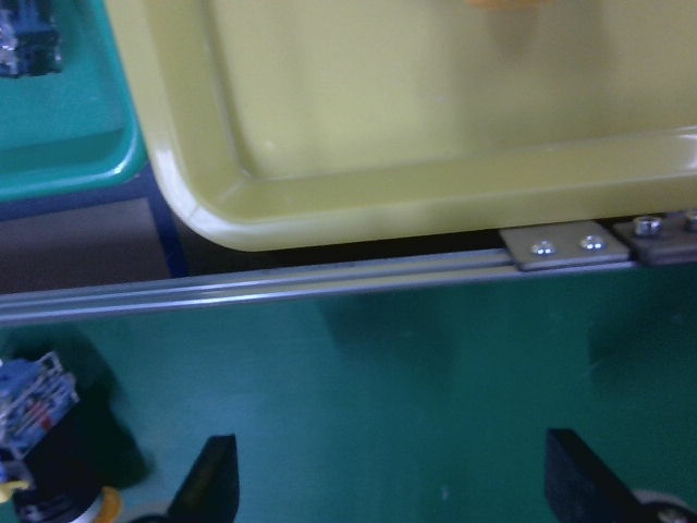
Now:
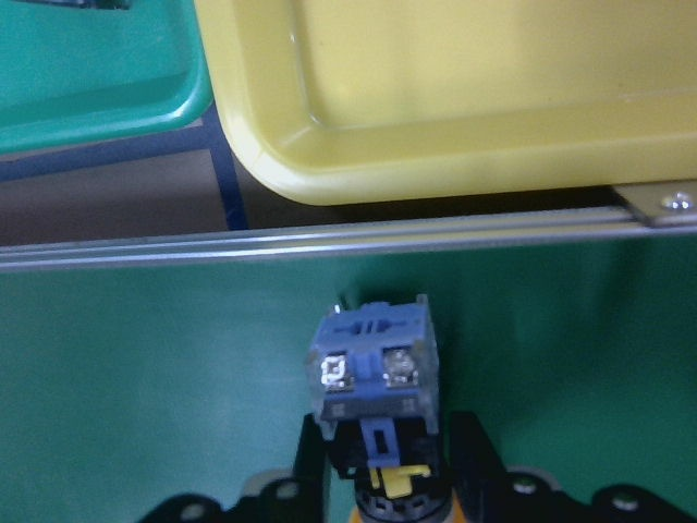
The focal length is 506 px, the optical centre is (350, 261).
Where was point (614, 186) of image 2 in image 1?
[500, 230]
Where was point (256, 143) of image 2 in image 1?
[191, 198]
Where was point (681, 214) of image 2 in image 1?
[546, 259]
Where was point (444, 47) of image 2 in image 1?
[356, 109]
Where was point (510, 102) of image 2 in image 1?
[415, 155]
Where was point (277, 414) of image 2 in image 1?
hidden
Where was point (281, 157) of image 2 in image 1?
[214, 210]
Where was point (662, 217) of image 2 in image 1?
[531, 262]
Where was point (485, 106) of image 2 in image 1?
[394, 158]
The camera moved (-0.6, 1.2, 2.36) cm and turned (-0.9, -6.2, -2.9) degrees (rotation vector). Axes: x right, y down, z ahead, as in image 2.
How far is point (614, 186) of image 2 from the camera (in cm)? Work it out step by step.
In image 1: (500, 230)
Lens distortion: small
Corrected for the turn = (500, 230) rotated by (0.9, 6.2, 2.9) degrees = (564, 230)
Shift in x = 564 - 614 = -50 px
Pixels from centre = 564 - 350 = 214 px
Depth = (focal length * move right - pixels from centre * move ahead) / shift = (506 * (-0.6) - 214 * 2.36) / (-50) = (-303.6 - 505.04) / (-50) = -808.64 / (-50) = 16.2 cm
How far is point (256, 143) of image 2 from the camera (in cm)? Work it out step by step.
In image 1: (191, 198)
Lens distortion: small
Corrected for the turn = (191, 198) rotated by (0.9, 6.2, 2.9) degrees = (253, 185)
Shift in y = 185 - 143 = 42 px
Pixels from centre = 185 - 261 = -76 px
Depth = (focal length * move down - pixels from centre * move ahead) / shift = (506 * 1.2 - (-76) * 2.36) / 42 = (607.2 - (-179.36)) / 42 = 786.56 / 42 = 18.7 cm
